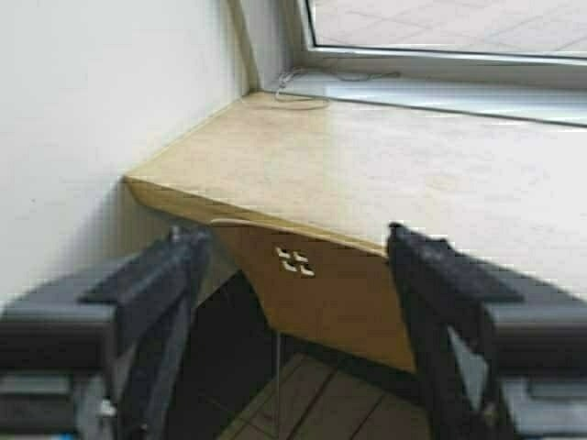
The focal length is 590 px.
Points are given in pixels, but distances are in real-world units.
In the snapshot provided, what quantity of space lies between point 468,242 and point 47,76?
3.046 ft

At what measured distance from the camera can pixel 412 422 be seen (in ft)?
4.728

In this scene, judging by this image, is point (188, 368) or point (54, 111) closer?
point (54, 111)

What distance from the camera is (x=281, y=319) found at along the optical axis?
1.159 metres

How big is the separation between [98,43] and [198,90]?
30.3 centimetres

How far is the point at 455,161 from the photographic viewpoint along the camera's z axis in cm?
112.1

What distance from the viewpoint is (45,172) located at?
1286 mm

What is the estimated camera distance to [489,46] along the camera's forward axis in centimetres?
139.8

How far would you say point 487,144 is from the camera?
1.147 meters

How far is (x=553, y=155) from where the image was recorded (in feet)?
3.491

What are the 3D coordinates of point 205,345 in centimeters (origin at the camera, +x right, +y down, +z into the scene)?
(-35.0, 42.9, 180.6)

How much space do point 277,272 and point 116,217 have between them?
621 mm

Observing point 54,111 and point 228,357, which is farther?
point 228,357

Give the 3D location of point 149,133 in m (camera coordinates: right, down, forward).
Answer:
(-0.425, -0.182, 1.463)

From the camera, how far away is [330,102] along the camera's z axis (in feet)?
4.914

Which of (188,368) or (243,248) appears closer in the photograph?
(243,248)

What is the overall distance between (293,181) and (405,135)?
26.3cm

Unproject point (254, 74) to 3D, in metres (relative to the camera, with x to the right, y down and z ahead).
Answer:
(-0.183, -0.371, 1.655)

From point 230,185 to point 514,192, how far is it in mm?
582

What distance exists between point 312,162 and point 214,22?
0.540 meters

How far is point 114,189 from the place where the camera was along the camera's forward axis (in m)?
1.428
